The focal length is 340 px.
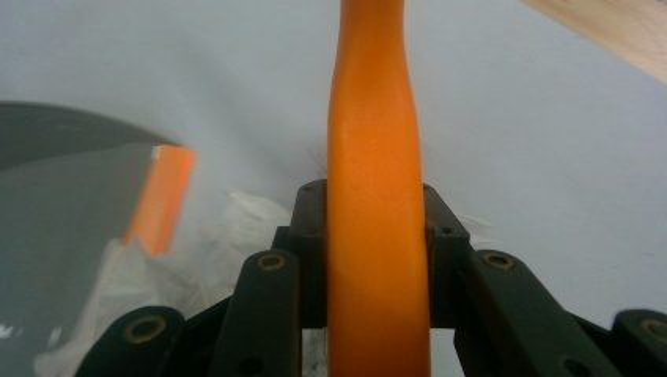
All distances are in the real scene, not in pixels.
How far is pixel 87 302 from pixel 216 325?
0.115m

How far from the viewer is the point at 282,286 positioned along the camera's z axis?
0.064m

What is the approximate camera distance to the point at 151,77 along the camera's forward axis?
0.191 meters

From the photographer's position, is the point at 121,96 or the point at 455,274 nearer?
the point at 455,274

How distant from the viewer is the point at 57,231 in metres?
0.158

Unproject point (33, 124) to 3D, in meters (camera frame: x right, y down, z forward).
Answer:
(-0.157, -0.033, 0.179)

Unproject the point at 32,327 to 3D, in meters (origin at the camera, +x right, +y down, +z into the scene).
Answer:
(-0.126, 0.059, 0.143)

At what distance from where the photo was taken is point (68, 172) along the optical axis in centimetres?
16.9

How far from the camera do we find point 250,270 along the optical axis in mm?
69

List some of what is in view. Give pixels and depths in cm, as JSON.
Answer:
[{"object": "handle", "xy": [378, 236], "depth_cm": 7.7}, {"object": "paper", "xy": [236, 228], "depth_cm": 16.0}]

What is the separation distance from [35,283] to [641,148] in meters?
0.301

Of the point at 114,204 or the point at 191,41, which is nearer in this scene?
the point at 114,204

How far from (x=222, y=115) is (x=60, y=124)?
0.279 ft

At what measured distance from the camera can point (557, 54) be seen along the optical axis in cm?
20.2

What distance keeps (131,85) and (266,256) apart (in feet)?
0.550

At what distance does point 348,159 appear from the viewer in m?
0.083

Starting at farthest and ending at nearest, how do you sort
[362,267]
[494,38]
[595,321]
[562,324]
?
[494,38] → [595,321] → [362,267] → [562,324]

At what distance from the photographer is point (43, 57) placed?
0.643ft
